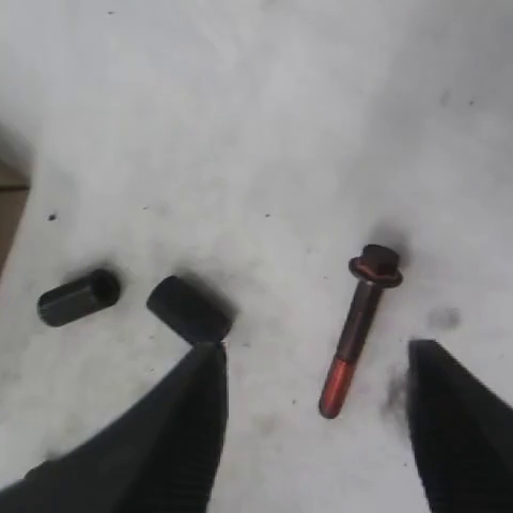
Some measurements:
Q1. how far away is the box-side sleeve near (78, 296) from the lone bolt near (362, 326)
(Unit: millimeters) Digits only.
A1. 123

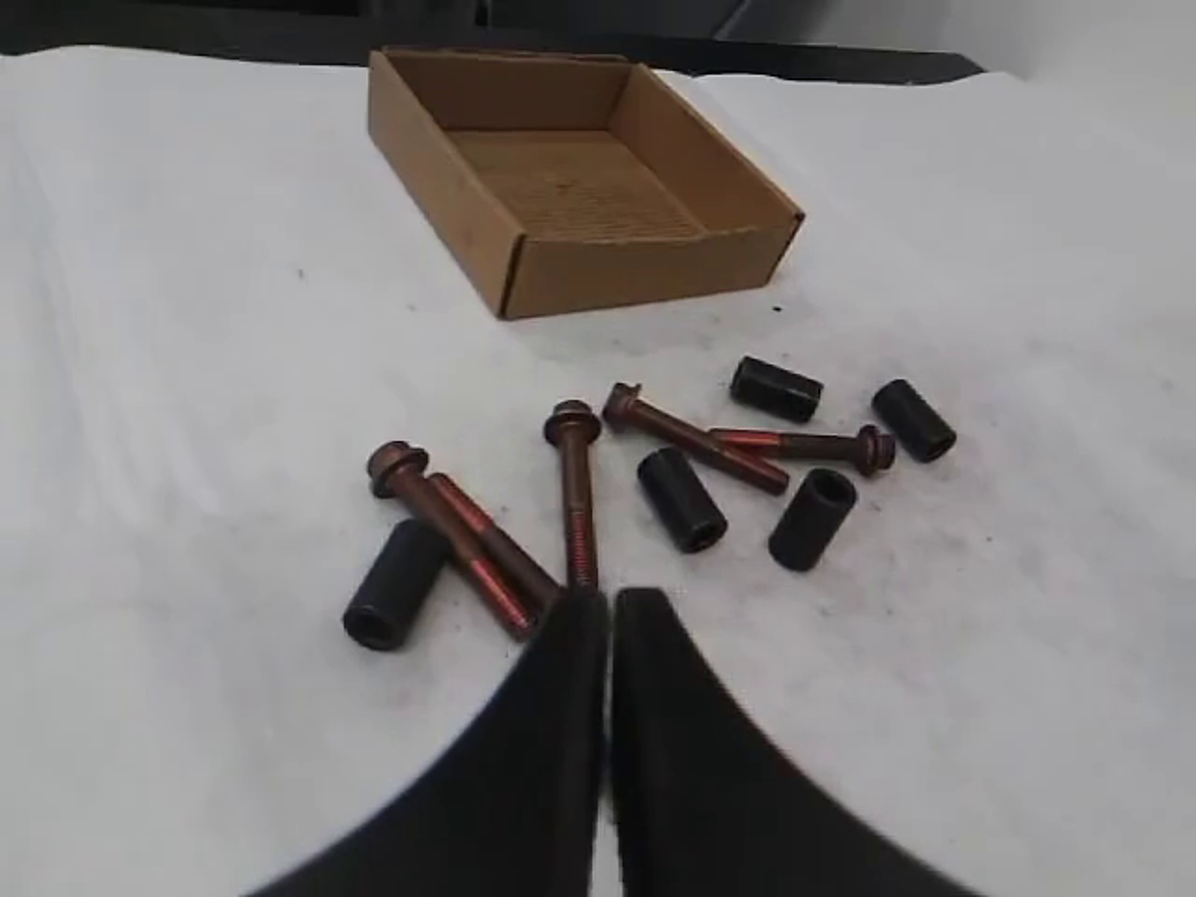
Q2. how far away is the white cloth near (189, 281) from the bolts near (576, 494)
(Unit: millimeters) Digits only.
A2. 158

